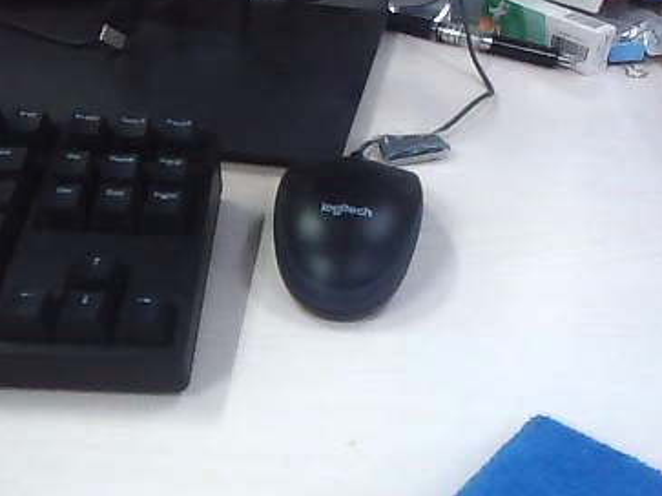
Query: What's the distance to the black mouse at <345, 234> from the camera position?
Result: About 320 millimetres.
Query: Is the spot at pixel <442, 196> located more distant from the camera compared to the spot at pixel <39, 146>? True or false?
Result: True.
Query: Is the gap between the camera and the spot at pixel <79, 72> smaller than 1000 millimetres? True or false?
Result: True.
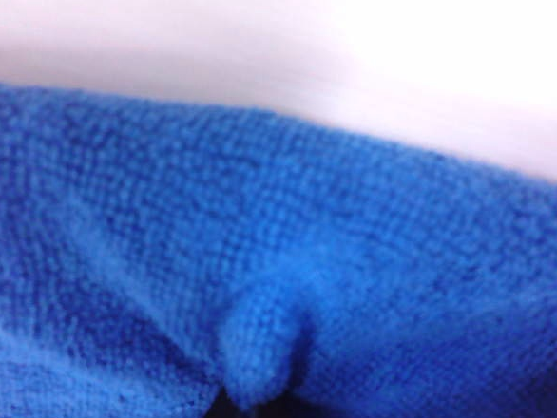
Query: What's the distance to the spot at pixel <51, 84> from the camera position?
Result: About 80 millimetres.
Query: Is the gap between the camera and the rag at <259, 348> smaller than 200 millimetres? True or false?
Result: True.
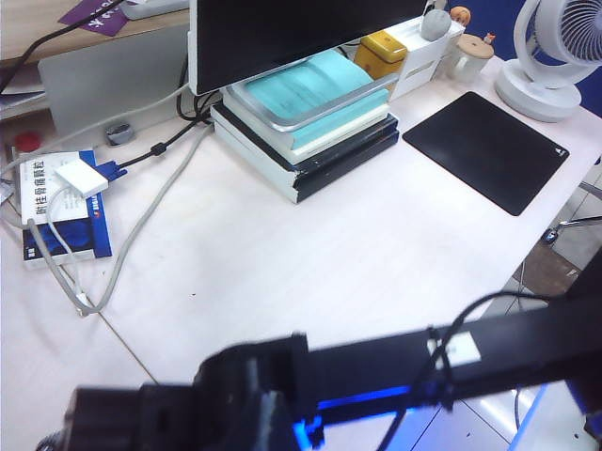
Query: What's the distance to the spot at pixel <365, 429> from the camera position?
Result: About 492 millimetres.
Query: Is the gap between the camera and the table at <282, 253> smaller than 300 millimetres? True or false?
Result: False.
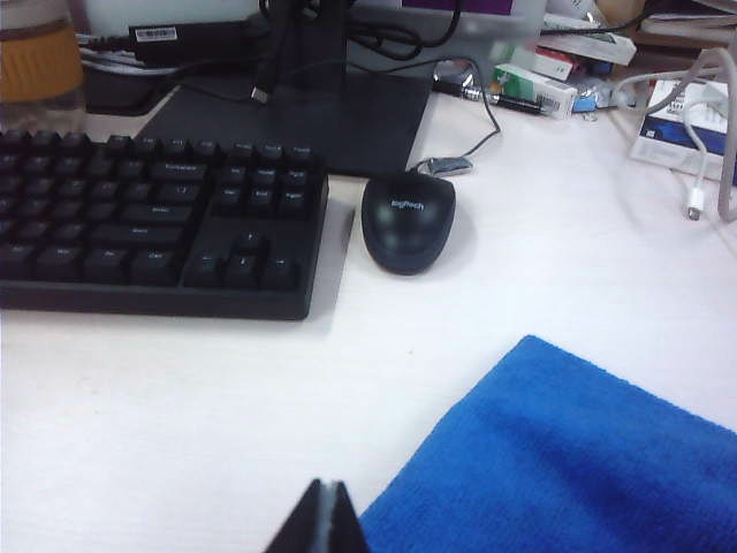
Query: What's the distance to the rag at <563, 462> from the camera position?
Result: About 199 millimetres.
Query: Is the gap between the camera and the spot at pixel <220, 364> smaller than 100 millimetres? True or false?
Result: False.
